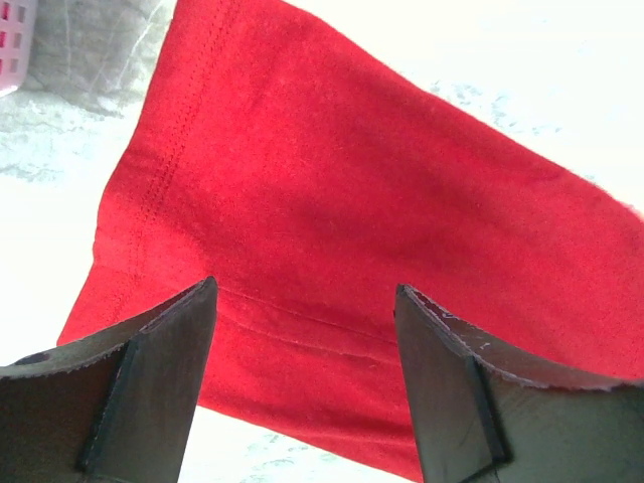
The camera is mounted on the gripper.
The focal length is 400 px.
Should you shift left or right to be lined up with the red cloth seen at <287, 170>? Left.
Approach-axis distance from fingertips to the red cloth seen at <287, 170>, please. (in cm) 8.1 centimeters.
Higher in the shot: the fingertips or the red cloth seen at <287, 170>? The red cloth seen at <287, 170>.
